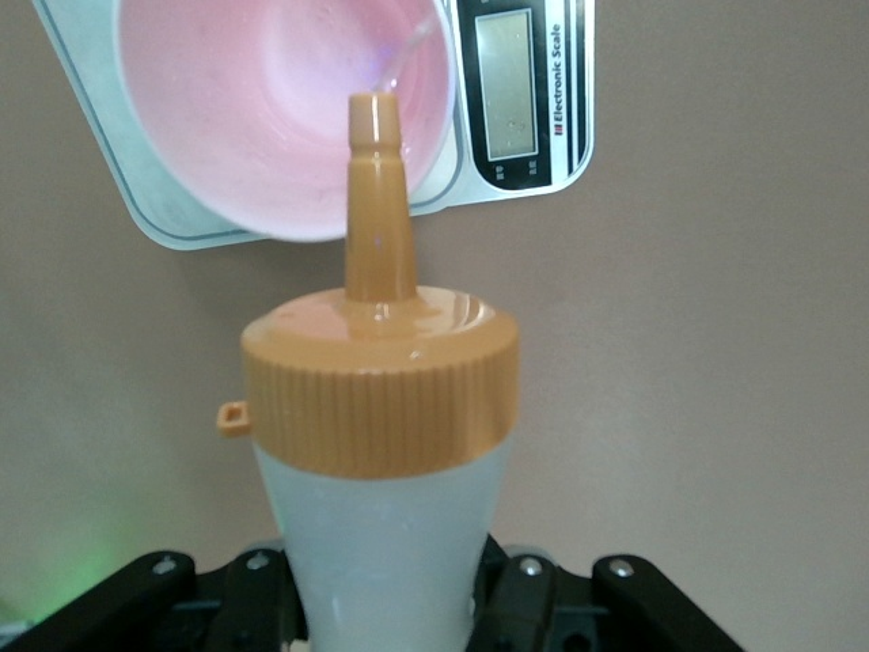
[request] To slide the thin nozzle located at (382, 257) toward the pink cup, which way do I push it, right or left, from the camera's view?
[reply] Left
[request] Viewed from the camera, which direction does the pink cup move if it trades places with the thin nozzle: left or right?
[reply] Right
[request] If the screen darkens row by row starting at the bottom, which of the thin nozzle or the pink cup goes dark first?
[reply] The thin nozzle
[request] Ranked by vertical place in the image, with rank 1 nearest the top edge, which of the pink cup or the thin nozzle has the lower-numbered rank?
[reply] The pink cup
